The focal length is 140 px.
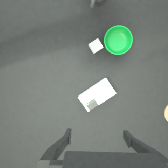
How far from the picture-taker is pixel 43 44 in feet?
1.432

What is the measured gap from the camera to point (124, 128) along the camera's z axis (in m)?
0.484

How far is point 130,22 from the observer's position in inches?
17.08

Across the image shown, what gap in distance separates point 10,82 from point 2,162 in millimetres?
293

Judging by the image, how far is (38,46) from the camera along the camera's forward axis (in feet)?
1.434

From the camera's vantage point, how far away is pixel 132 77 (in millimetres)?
459

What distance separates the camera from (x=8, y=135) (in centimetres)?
47.8

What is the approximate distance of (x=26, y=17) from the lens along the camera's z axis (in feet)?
1.390

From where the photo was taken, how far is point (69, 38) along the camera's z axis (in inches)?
17.17

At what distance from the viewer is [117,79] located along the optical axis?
0.458 m

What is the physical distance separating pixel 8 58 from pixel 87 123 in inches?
13.09

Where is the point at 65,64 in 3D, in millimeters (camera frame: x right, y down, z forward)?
(-59, -62, 447)

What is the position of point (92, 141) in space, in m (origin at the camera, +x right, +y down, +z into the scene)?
(0.028, 0.198, 0.488)

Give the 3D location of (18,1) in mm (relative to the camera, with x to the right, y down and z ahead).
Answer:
(-196, -247, 416)

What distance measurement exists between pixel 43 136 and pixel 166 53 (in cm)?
48.6
